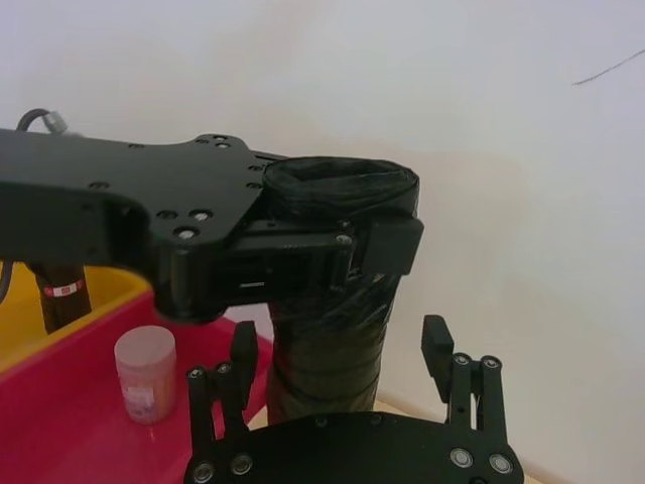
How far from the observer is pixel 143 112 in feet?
1.198

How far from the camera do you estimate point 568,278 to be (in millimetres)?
245

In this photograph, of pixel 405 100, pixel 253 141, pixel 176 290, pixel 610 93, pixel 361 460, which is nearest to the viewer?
pixel 361 460

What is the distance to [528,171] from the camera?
9.15 inches

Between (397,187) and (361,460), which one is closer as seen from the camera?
(361,460)

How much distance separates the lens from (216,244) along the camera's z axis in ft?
0.348

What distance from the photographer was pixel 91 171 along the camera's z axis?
12.9cm

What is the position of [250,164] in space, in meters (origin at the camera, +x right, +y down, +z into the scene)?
(-0.028, -0.030, 0.151)

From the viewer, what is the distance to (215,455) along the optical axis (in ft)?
0.286

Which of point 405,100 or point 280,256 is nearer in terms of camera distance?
point 280,256

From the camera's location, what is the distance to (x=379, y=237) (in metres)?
0.135

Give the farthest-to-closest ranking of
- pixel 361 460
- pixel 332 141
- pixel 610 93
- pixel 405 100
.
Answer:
pixel 332 141
pixel 405 100
pixel 610 93
pixel 361 460

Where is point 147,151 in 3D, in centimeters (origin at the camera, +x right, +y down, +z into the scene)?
(-6.7, -3.4, 14.9)

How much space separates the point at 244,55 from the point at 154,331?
0.812 feet

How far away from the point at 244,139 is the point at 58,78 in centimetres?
23.4

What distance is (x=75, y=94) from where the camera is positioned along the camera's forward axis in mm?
399

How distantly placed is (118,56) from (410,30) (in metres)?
0.268

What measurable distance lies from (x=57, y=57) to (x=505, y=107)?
418 millimetres

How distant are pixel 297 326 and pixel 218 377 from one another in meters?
0.033

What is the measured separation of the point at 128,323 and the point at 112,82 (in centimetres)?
23.6

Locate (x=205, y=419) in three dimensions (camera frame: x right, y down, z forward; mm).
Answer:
(-34, 51, 112)

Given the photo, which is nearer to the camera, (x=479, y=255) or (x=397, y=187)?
(x=397, y=187)

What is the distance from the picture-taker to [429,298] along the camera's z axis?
0.980ft
